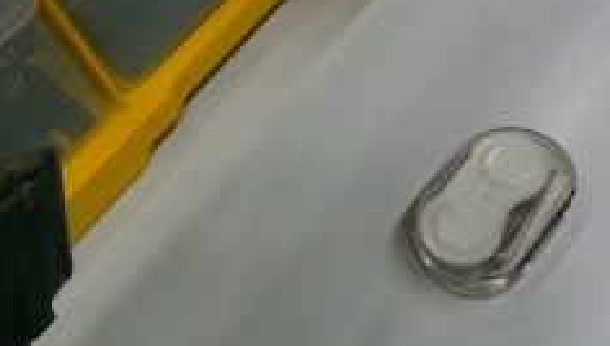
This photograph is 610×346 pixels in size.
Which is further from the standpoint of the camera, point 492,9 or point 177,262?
point 492,9

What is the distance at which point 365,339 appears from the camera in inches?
7.74

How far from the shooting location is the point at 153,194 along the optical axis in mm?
237

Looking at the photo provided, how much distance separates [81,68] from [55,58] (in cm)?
1.5

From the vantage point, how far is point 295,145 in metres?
0.24

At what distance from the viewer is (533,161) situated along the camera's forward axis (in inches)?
7.83

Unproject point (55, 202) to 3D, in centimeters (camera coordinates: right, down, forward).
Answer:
(-3.7, 0.4, 8.3)

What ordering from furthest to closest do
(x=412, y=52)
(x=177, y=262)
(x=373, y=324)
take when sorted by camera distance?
(x=412, y=52) > (x=177, y=262) > (x=373, y=324)

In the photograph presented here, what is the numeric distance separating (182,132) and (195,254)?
2.30 inches

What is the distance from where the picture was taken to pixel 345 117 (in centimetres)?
24.0

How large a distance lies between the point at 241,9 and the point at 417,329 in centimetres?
15.4

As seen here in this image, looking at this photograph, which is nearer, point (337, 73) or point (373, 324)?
point (373, 324)

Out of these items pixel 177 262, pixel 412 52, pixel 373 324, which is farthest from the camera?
pixel 412 52

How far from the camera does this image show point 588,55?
9.28 inches

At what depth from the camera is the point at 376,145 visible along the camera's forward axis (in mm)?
232

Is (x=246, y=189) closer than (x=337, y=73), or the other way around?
(x=246, y=189)

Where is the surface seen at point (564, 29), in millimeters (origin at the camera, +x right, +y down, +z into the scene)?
(113, -63, 244)

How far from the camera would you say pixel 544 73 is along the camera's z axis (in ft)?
0.77

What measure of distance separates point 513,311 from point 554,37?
122 millimetres

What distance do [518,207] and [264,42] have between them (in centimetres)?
13.9

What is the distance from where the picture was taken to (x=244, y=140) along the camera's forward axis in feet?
0.80

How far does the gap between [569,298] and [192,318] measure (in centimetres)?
13.3

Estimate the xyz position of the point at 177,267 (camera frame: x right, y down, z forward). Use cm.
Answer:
(-5.0, 3.7, 22.0)
